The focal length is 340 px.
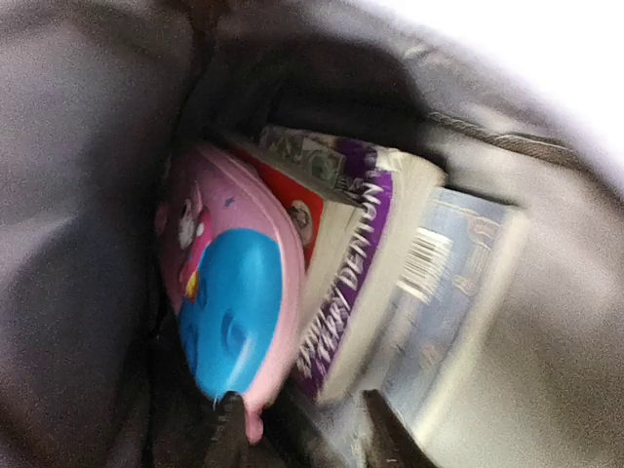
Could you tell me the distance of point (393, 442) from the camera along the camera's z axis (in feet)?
0.212

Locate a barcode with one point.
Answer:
[424, 263]

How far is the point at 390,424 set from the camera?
0.236 feet

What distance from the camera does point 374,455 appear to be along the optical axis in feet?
0.249
